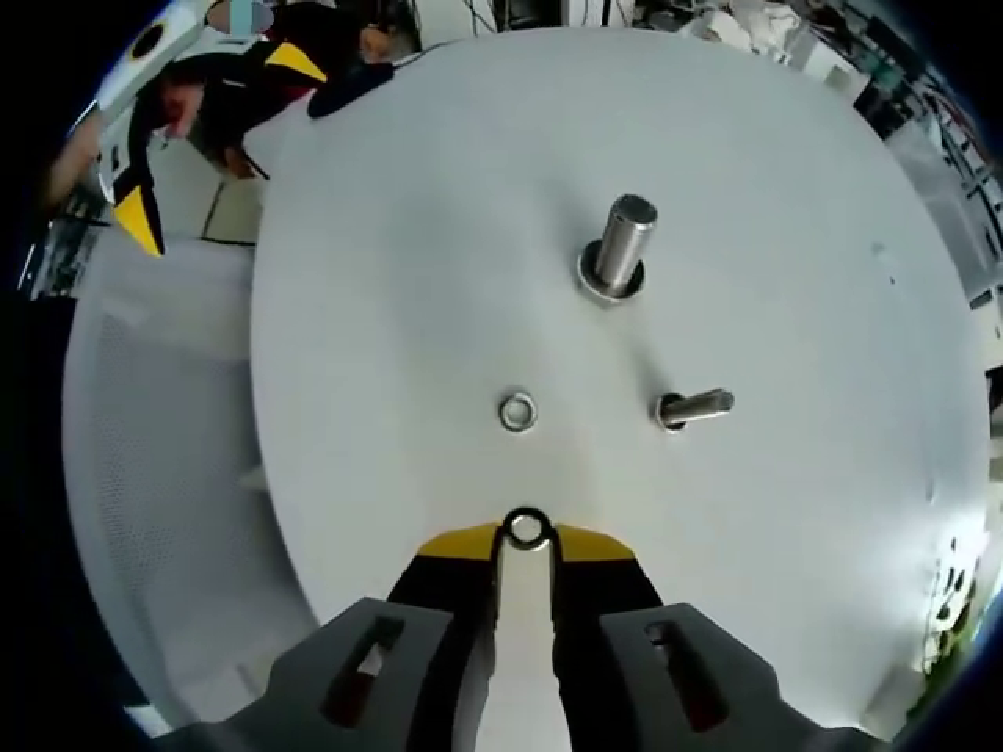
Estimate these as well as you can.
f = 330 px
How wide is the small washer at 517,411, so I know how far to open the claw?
19 millimetres

